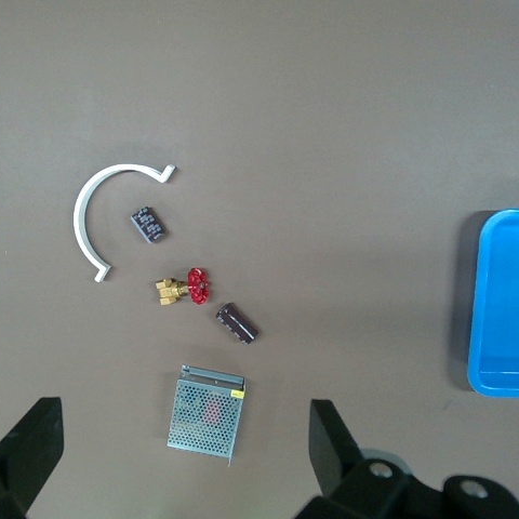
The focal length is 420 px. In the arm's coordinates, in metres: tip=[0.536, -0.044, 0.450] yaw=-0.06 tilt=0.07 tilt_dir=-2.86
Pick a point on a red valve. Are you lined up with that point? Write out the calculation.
Red valve: at (198, 283)
Where the gripper would land: (226, 271)
Error right in the image ~ -0.037 m
Error up in the image ~ -0.011 m
Image right, in the arm's axes = (cos(yaw), sin(yaw)) = (cos(-0.06), sin(-0.06)) = (0.998, -0.060)
Image up, in the arm's axes = (-sin(yaw), cos(yaw)) = (0.060, 0.998)
Move = error right * image right + error up * image up = -0.037 * (0.998, -0.060) + (-0.011) * (0.060, 0.998) = (-0.038, -0.009) m
Goal = tip + move = (0.536, -0.044) + (-0.038, -0.009) = (0.498, -0.053) m
Length of the move = sqrt((-0.038)**2 + (-0.009)**2) = 0.039 m
Lined up (within 0.02 m)? 0.039 >= 0.02, so no
